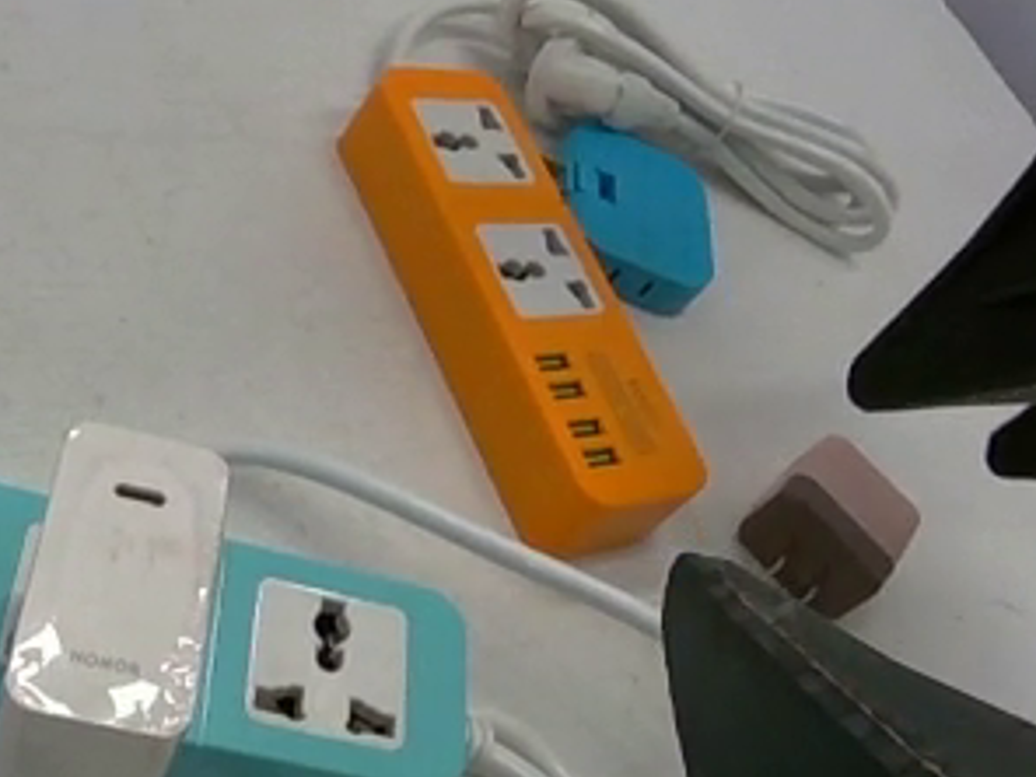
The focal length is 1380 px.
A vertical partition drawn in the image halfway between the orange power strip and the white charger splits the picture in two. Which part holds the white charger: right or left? Left.
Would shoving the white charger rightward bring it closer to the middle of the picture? Yes.
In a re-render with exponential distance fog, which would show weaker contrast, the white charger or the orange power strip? The orange power strip.
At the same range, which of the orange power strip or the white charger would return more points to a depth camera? The orange power strip.
